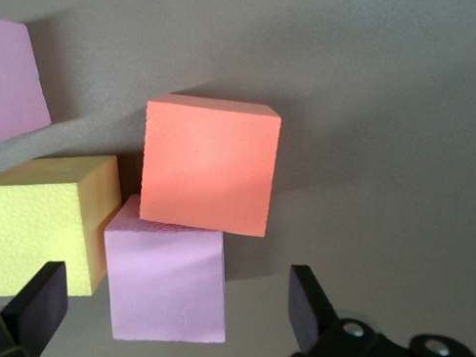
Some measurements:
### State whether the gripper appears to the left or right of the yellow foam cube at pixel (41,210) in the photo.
right

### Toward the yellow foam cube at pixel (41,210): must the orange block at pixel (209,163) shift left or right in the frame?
left

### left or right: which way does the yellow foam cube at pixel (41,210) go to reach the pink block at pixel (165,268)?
right

